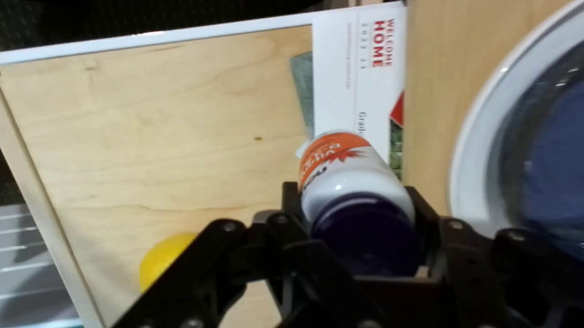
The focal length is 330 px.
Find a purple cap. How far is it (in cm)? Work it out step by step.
Location: (363, 227)
Endpoints: (311, 231), (417, 237)
Size in the image = √((417 - 311)² + (237 - 231)²) = 106 px
Physical size ≈ 4.1 cm
Depth = focal length · physical size / size in the image = 330 · 4.1 / 106 = 12.8 cm
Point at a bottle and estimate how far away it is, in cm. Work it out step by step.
Location: (357, 206)
Endpoints: (304, 214), (409, 197)
Size in the image = √((409 - 304)² + (214 - 197)²) = 106 px
Physical size ≈ 4.5 cm
Depth = focal length · physical size / size in the image = 330 · 4.5 / 106 = 14.0 cm
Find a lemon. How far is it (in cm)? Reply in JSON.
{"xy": [165, 252], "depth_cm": 30.0}
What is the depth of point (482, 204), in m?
0.276
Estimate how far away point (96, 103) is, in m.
0.272
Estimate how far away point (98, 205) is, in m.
0.308
